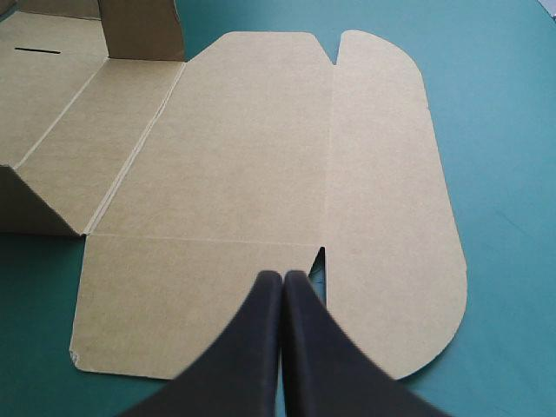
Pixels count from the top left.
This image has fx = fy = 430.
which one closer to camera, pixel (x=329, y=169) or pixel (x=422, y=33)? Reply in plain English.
Pixel (x=329, y=169) is the nearer one.
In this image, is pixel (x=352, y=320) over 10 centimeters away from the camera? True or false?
true
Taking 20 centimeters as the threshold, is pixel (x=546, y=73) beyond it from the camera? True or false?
true
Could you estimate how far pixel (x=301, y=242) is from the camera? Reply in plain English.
I'd say 29.6 centimeters.
